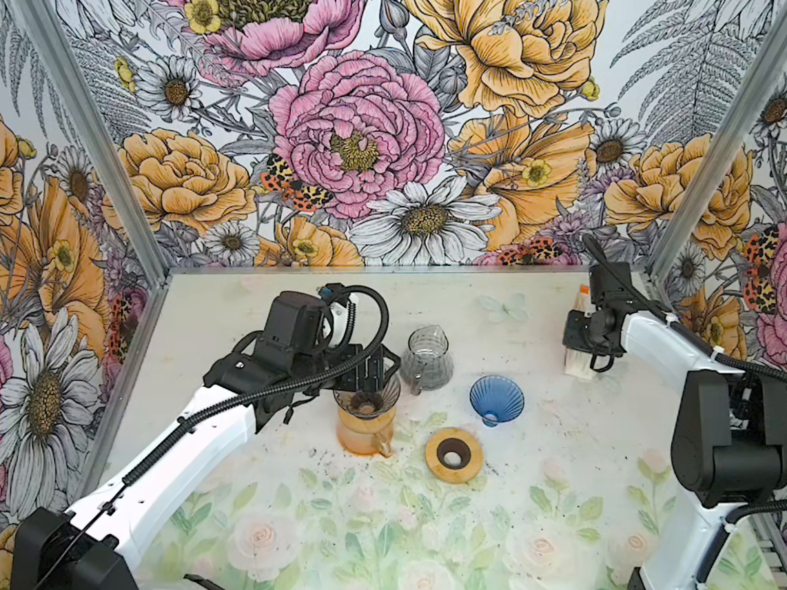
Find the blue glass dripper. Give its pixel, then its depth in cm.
(495, 399), 97.5 cm
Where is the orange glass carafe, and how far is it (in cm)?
(357, 435), 89.4 cm
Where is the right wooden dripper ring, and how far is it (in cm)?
(454, 476), 89.2 cm
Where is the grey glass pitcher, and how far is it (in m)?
(433, 367), 0.989 m
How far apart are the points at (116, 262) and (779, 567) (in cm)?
133.0
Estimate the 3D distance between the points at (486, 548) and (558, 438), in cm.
24.9
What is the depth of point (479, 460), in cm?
92.9
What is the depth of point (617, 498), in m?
0.900
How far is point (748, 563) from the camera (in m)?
0.828
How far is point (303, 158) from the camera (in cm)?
105.7
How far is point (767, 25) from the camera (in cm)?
86.5
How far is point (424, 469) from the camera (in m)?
0.916
